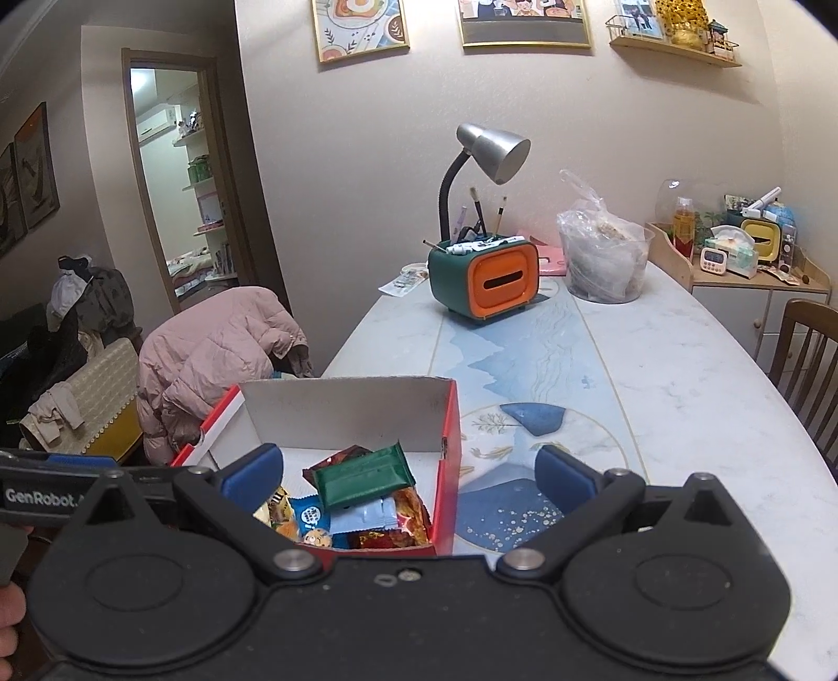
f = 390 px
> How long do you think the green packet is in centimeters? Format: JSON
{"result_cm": 8.3}
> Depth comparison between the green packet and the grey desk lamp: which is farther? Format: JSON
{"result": "grey desk lamp"}
